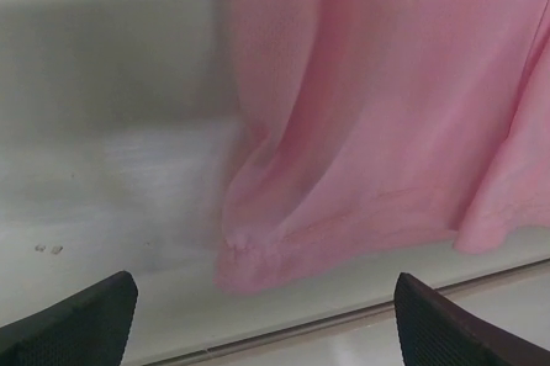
The left/right displacement of the pink t-shirt near (417, 84) relative to the tool tip is 52 millimeters right.
Only counting the approach direction, the pink t-shirt near (417, 84) is forward of the fingertip plane by 60 millimeters.
